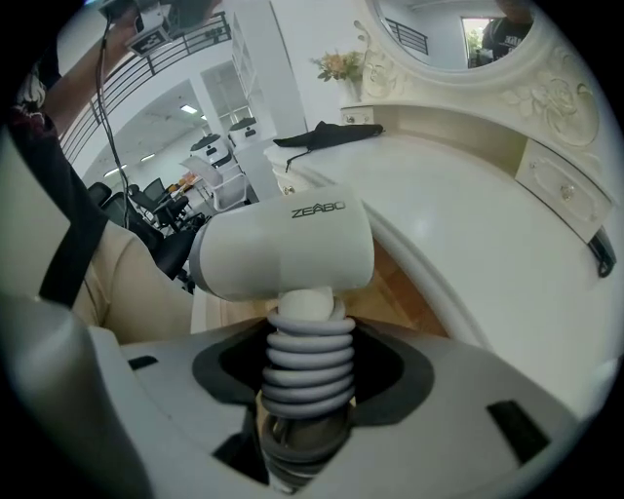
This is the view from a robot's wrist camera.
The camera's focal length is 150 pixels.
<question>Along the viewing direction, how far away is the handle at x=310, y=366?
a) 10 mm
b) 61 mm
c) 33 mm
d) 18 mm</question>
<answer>b)</answer>
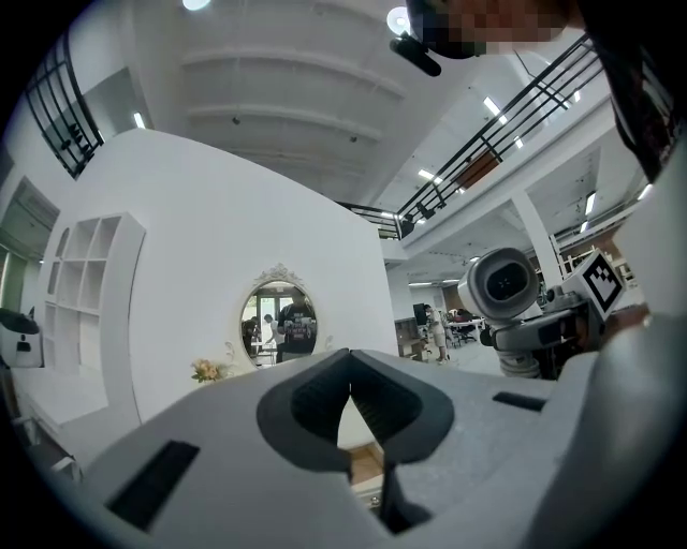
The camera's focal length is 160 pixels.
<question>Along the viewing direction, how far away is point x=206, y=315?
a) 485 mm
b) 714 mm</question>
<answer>b)</answer>
